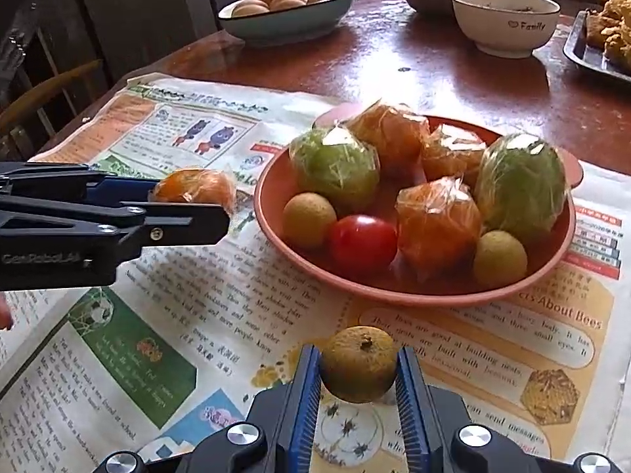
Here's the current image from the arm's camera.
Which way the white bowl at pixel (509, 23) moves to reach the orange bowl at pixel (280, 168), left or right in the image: left.
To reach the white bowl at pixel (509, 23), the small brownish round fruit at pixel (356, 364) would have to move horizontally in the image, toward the right.
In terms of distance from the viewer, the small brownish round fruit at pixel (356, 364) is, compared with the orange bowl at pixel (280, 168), closer.
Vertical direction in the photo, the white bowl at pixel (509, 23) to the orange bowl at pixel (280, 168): down.
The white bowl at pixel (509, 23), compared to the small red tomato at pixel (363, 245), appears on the right side in the image.
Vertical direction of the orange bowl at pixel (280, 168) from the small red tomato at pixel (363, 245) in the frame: up
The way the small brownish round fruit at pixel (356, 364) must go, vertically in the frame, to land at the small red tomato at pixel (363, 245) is up.
